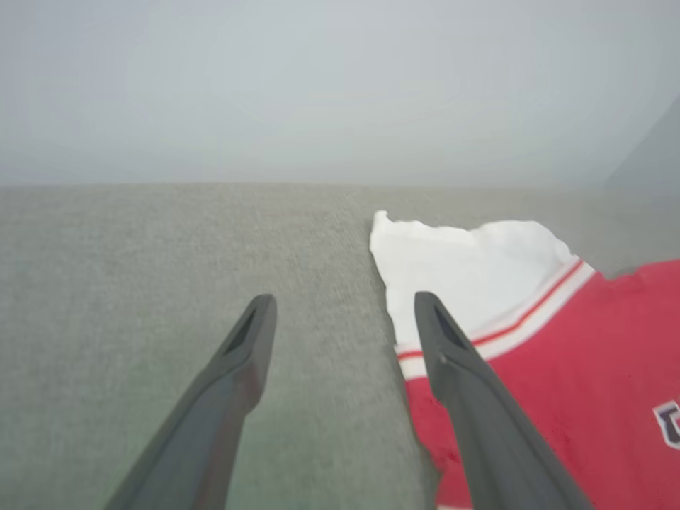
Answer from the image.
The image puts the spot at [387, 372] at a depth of 7.7 in.
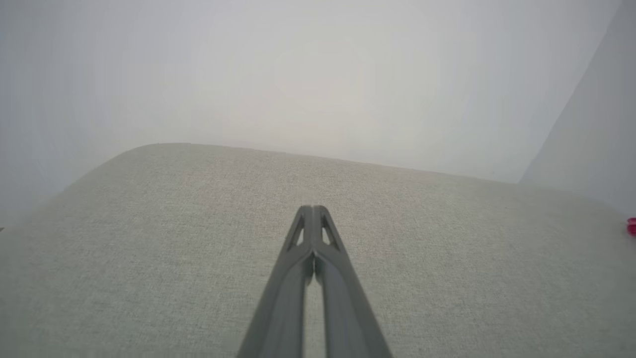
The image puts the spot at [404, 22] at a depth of 20.0 in.
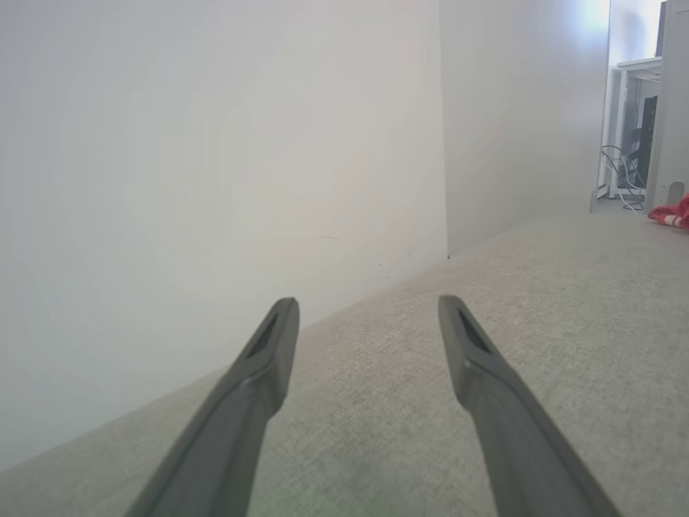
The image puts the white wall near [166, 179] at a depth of 12.1 in.
